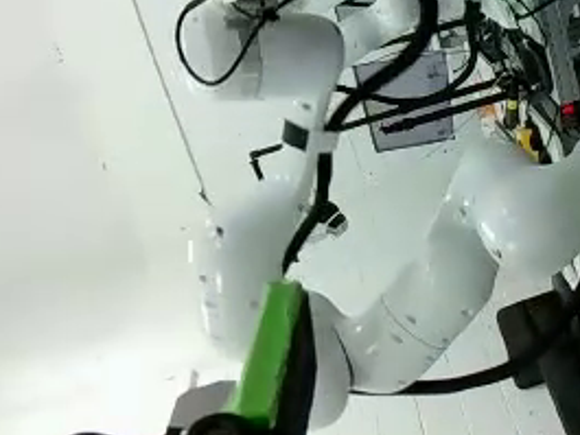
What depth does the camera see the spot at column 66, row 357 at? Report lengths in cm.
476
is the spot at column 526, row 1 further away than 250 centimeters from cam
no
The spot at column 66, row 357 to the spot at column 73, row 66, how far? Report lengths in cm.
176
Say the depth of the spot at column 71, row 256. Report lengths in cm.
520
How much extra distance from the camera does the spot at column 73, row 66 have compared with the spot at column 441, row 287? Report lengths in cm.
377
how far is the spot at column 441, row 287 from the spot at column 370, row 195 in real life
Report lengths in cm.
386
depth from camera for the spot at column 370, row 195
Report lengths in cm.
469
